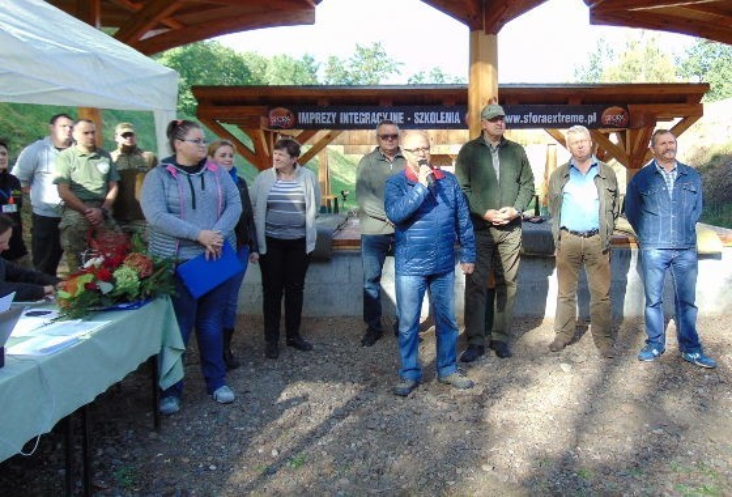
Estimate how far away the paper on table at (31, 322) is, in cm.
314.1
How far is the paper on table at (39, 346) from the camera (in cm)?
270.3
